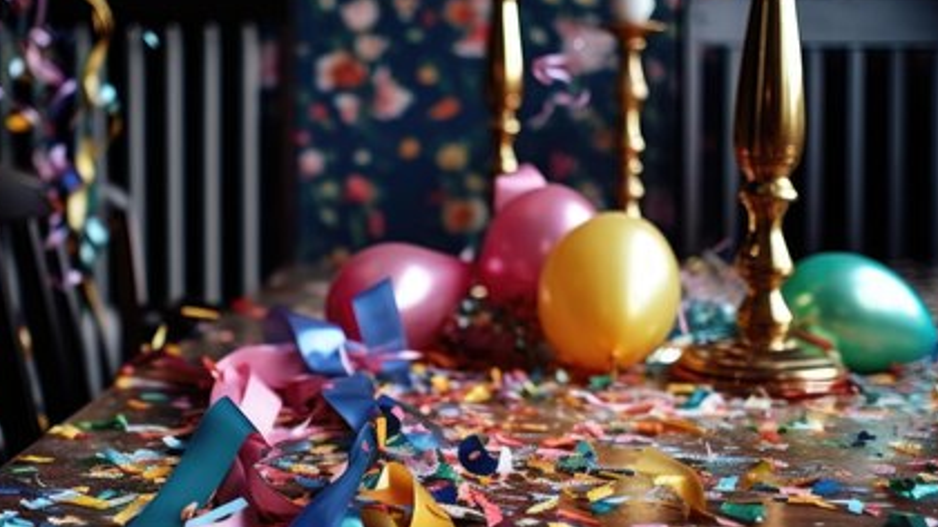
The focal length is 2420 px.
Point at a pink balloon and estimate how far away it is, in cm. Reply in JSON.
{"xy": [409, 282], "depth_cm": 217.8}
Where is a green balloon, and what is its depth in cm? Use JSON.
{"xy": [860, 311], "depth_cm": 208.8}
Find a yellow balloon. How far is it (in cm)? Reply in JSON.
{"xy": [608, 293], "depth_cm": 203.0}
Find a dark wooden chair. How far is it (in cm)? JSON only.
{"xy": [854, 126], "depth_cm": 334.5}
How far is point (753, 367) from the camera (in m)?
2.015
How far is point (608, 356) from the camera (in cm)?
207.1
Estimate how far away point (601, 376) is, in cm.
207.7
